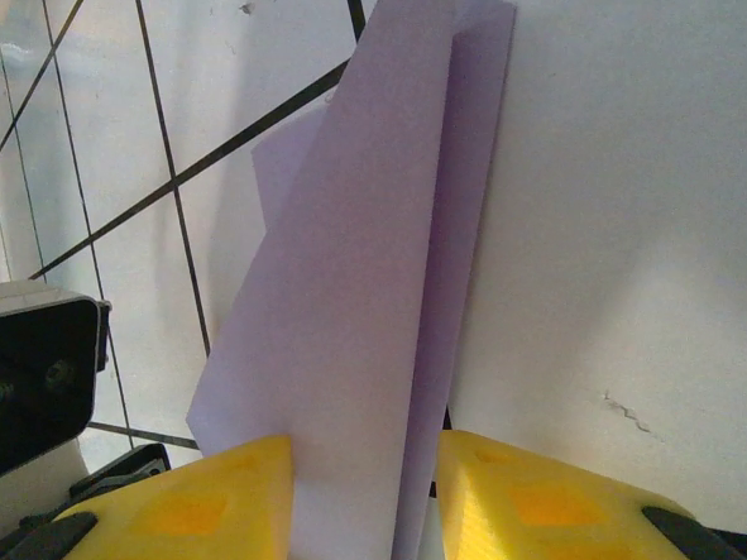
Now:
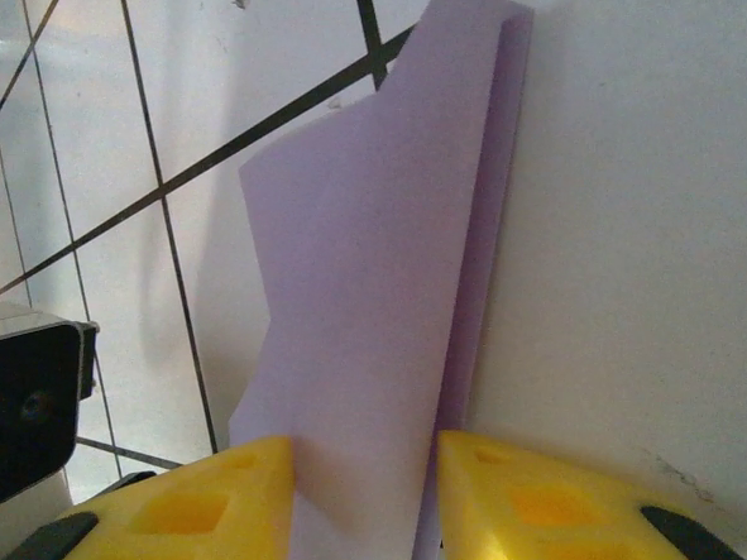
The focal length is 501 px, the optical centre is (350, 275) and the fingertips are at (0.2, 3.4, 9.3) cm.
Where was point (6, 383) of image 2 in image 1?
[29, 354]
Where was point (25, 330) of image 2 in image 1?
[46, 304]
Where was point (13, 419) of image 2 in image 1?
[37, 385]
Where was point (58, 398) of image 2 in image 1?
[77, 369]
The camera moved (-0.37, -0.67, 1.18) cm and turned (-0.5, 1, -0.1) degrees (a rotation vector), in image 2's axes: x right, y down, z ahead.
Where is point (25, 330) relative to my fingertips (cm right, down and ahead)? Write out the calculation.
In image 1: (46, 304)
Lens distortion: small
Corrected for the turn = (46, 304) rotated by (0.5, -1, 0.1) degrees = (34, 299)
Parallax in y = 299 - 330 = -31 px
Pixels from centre = 299 - 275 = 24 px
Depth = (focal length · move down - pixels from centre · move ahead) / parallax = (501 · (-0.67) - 24 · 1.18) / (-31) = (-335.67 - 28.32) / (-31) = -363.99 / (-31) = 11.7 cm
Right of the camera = (x - centre x) · depth / focal length = (25 - 350) · 11.7 / 501 = -7.6 cm
Down from the camera = (y - centre y) · depth / focal length = (330 - 275) · 11.7 / 501 = 1.3 cm
From the fingertips = (right, down, depth) - fingertips = (-7.6, 1.3, 11.7) - (0.2, 3.4, 9.3) = (-7.8, -2.1, 2.4) cm
Is that point where the fingertips would close? no
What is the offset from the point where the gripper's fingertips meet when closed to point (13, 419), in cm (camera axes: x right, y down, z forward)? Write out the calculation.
In image 1: (37, 385)
Lens distortion: small
Corrected for the turn = (37, 385) rotated by (0.5, -1, 0.1) degrees = (25, 381)
Parallax in y = 381 - 419 = -38 px
Pixels from centre = 381 - 275 = 106 px
Depth = (focal length · move down - pixels from centre · move ahead) / parallax = (501 · (-0.67) - 106 · 1.18) / (-38) = (-335.67 - 125.08) / (-38) = -460.75 / (-38) = 12.1 cm
Right of the camera ≈ -8.3 cm
Down from the camera ≈ 3.5 cm
From the fingertips = (right, down, depth) - fingertips = (-8.3, 3.5, 12.1) - (0.2, 3.4, 9.3) = (-8.5, 0.1, 2.8) cm
Is that point where the fingertips would close? no
